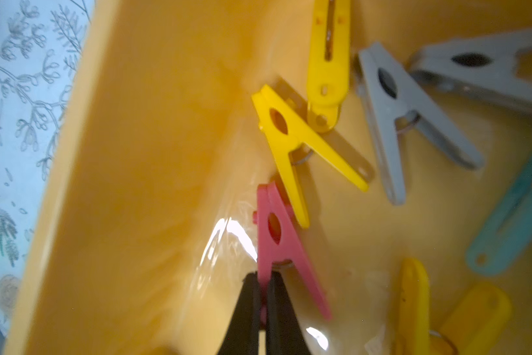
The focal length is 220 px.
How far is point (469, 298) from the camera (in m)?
0.084
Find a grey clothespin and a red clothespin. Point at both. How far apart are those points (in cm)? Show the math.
Grey clothespin: at (393, 96), depth ≈ 8.1 cm
Red clothespin: at (273, 252), depth ≈ 8.5 cm
Difference in the image plane ≈ 7.0 cm
Depth difference = 8.5 - 8.1 = 0.4 cm
Total distance = sqrt(difference in the image plane^2 + depth difference^2) = sqrt(7.0^2 + 0.4^2) = 7.0 cm
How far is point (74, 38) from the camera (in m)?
0.127
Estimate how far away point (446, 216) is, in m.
0.087
